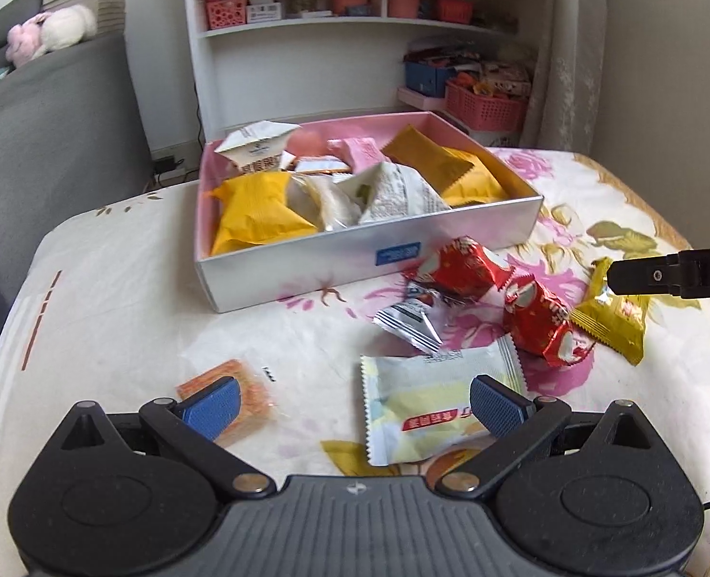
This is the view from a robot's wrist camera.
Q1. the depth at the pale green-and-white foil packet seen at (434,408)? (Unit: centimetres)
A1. 16.5 centimetres

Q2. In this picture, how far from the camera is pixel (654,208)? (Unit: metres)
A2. 0.678 metres

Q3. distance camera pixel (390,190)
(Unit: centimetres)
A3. 22.6 centimetres

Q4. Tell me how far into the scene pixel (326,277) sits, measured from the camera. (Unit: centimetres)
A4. 22.7 centimetres

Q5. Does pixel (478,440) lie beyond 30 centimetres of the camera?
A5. No

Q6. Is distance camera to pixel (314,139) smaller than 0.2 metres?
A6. No

